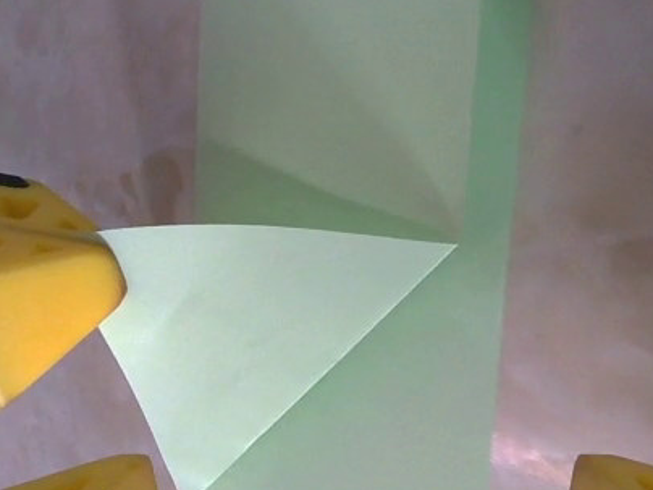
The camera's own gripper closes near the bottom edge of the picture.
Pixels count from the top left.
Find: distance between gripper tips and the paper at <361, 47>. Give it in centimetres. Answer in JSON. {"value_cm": 9.2}
